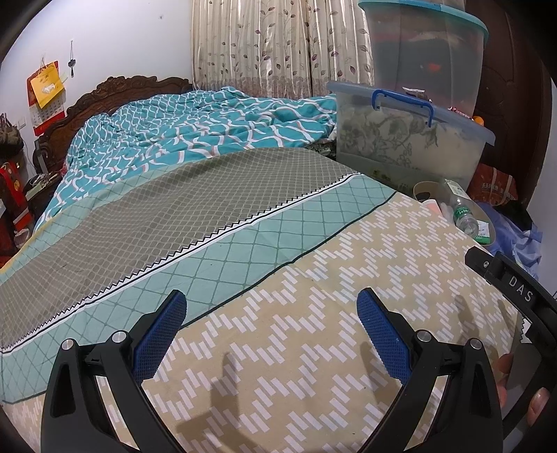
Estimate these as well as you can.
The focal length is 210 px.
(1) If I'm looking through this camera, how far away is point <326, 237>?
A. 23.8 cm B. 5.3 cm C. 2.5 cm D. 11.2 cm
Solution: A
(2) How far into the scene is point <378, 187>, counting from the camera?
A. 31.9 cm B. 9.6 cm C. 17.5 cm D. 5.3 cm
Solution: A
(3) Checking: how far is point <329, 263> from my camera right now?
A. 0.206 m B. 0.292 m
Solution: A
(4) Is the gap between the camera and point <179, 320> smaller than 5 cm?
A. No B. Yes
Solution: A
